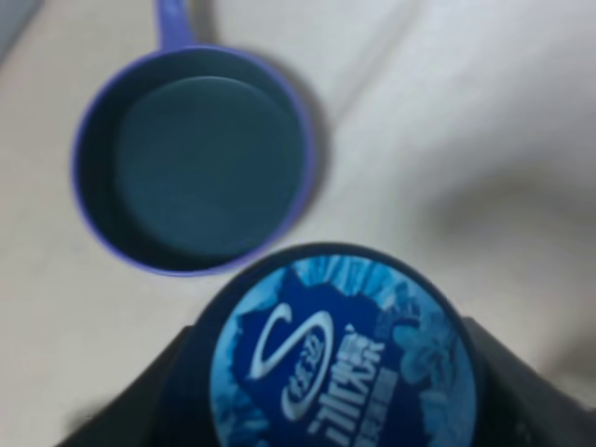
Given 20 centimetres, is point <58, 199> nearer the camera than that? Answer yes or no.
=> no
is the pan near <191, 159> further away than 16 centimetres from cam
Answer yes or no.
=> yes
Is it more than 80 centimetres from the camera to point <19, 276>? Answer yes or no.
=> no
Estimate the camera's range to point <76, 323>. I need it in centimeters. Roughly is fine.
=> 37 centimetres
distance from camera to point <576, 332> (centimeters)? Roughly is fine.
=> 36 centimetres
Checking: how far is point <506, 181> from my camera right now (centimeters)? Roughly is fine.
=> 38 centimetres
